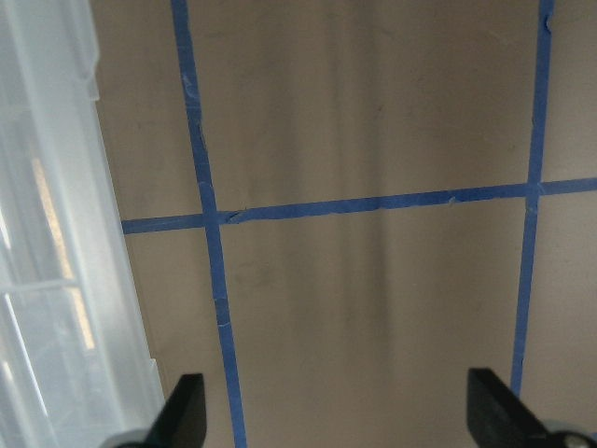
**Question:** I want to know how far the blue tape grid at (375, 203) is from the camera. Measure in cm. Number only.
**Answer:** 31

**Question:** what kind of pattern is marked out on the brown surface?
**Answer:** strips of blue tape cross each other to form a grid.

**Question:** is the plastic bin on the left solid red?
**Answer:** no, the plastic bin is clear.

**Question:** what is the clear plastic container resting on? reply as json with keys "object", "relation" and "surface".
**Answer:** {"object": "clear plastic container", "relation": "on", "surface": "brown tabletop"}

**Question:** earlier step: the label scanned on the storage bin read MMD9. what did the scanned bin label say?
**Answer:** it said MMD9

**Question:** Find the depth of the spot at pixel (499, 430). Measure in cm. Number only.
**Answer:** 12

